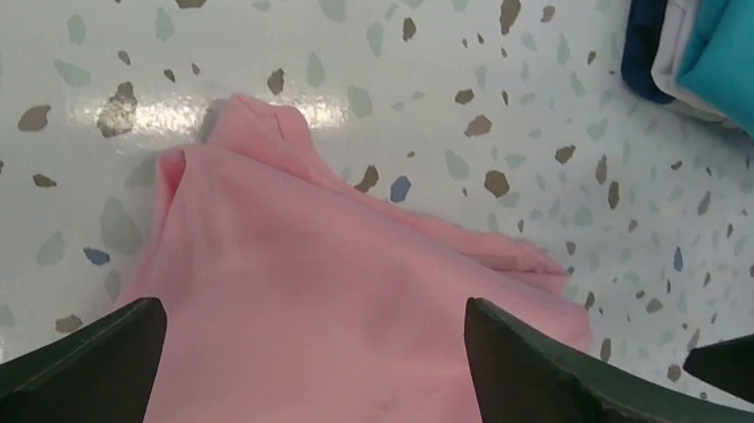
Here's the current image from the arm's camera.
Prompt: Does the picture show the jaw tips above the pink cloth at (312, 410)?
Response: Yes.

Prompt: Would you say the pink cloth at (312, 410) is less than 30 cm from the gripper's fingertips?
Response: Yes.

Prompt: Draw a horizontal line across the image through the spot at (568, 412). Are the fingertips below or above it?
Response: Above.

